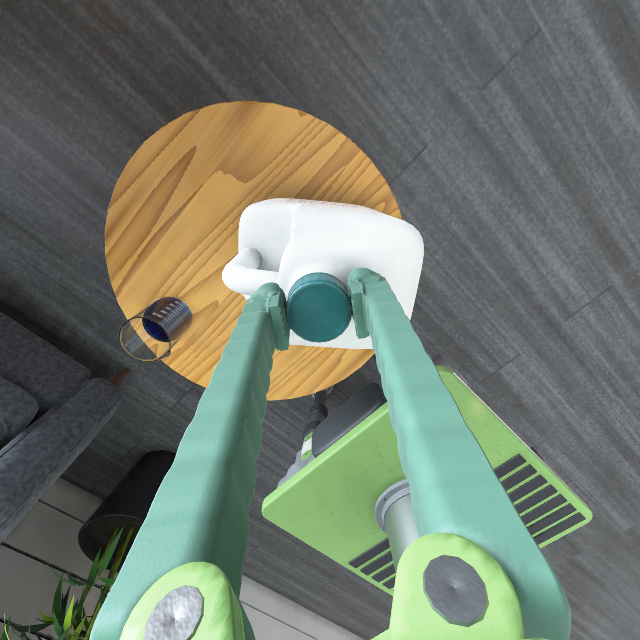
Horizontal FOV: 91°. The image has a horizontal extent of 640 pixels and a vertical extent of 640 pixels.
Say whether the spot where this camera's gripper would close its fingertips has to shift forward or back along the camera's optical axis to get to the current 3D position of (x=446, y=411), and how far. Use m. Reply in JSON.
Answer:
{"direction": "back", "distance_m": 0.143}

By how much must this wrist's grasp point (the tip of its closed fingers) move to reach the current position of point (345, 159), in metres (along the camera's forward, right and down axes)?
(0.210, 0.037, -0.214)

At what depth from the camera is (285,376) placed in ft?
1.898

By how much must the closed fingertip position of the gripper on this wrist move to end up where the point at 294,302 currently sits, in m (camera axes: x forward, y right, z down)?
(-0.019, -0.016, 0.000)

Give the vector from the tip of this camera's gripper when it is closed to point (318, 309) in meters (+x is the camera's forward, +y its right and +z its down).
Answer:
(-0.017, 0.000, 0.005)

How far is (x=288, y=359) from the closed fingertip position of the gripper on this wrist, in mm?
346

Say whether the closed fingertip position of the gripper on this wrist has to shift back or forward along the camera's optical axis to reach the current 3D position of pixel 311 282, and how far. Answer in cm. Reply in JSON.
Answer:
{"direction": "back", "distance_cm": 2.4}

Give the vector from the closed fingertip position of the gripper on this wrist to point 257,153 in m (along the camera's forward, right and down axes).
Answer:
(0.206, -0.086, -0.220)

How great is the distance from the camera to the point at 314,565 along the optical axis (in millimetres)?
1593

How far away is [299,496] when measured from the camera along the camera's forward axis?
2.220 feet

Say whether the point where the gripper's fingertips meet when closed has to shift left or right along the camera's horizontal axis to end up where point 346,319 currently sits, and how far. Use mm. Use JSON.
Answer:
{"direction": "right", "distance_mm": 20}

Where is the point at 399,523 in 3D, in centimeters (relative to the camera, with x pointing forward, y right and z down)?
(61.4, 15.5, 39.7)

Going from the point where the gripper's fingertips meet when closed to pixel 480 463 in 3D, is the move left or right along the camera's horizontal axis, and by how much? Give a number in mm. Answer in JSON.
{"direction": "right", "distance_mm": 38}

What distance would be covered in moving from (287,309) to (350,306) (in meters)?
0.043

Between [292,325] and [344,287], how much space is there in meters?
0.046

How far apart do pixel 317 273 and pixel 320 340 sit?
0.158ft

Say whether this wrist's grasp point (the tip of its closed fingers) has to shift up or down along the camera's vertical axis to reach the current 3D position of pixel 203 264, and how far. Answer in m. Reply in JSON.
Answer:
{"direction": "up", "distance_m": 0.076}

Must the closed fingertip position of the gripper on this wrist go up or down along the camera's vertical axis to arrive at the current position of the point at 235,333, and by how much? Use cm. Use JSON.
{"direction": "down", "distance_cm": 1.9}

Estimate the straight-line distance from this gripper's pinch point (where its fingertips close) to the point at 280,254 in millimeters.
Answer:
135

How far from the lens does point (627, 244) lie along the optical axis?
997 mm
